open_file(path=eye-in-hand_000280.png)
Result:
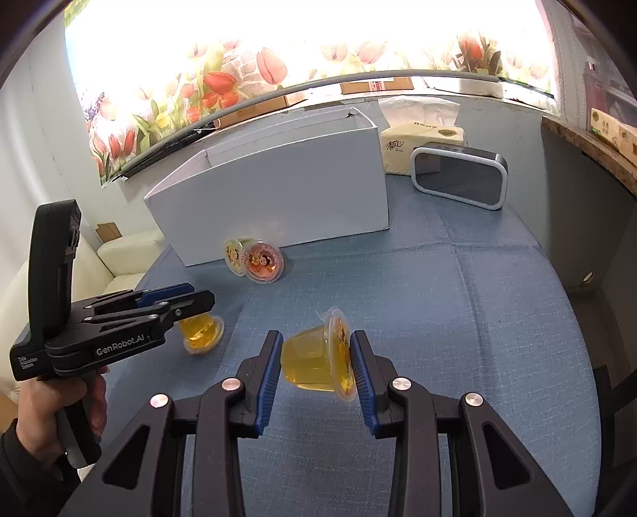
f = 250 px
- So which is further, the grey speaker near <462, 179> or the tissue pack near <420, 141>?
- the tissue pack
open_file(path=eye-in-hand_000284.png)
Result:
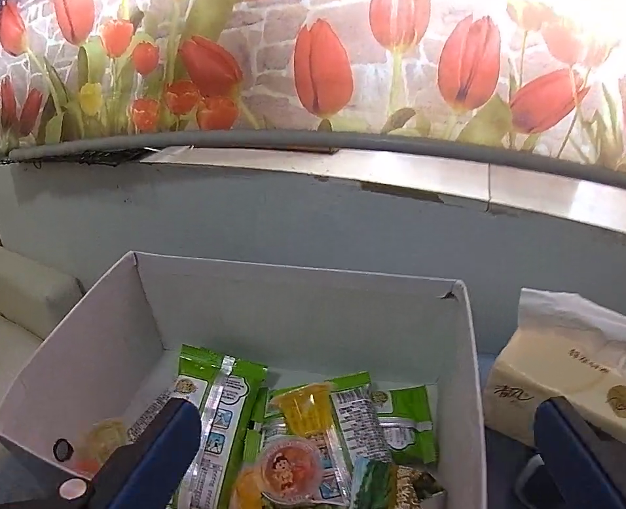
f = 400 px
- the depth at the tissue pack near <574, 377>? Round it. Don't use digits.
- twenty-four centimetres
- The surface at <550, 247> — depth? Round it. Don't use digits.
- thirty-eight centimetres
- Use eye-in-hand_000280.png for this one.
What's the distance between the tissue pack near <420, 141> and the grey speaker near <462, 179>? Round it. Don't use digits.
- ten centimetres
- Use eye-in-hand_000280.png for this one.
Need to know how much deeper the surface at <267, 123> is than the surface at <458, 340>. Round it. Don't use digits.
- thirty-five centimetres
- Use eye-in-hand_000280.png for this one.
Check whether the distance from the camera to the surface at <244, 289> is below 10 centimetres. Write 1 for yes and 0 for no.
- 0
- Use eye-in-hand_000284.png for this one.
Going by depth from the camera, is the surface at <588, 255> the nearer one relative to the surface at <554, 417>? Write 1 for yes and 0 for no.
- 0
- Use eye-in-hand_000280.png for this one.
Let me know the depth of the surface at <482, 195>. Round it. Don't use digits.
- twenty-five centimetres
